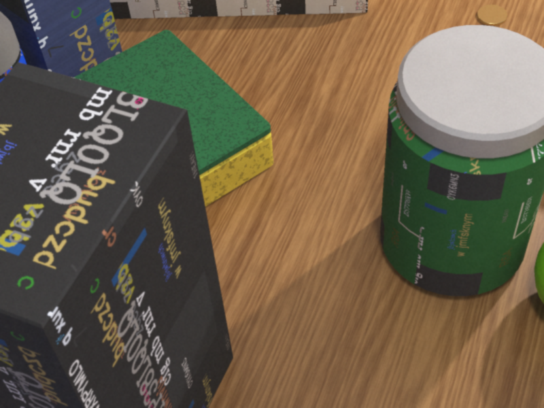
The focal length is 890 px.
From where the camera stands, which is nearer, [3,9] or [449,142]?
[449,142]

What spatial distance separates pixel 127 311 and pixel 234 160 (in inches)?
7.86

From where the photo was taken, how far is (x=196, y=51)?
1.934 feet

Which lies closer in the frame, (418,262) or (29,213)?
(29,213)

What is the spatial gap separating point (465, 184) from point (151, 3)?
300 millimetres

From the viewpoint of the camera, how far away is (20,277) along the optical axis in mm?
266

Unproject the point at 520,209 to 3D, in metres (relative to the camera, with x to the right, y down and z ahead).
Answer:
(0.114, 0.002, 0.407)

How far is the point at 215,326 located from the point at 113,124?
13.5cm

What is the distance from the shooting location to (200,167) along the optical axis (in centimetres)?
48.1

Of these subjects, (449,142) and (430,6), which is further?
(430,6)

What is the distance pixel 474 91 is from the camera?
15.03 inches

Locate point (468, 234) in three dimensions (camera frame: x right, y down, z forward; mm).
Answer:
(91, 14, 414)

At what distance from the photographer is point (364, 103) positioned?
0.552 metres

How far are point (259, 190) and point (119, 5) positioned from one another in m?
0.183

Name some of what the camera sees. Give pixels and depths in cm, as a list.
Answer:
- coin (491, 15): 59.2 cm
- jar (464, 159): 38.0 cm

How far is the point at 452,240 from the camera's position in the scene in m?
0.419

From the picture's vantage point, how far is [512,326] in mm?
450

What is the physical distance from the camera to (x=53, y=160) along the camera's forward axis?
0.294 meters
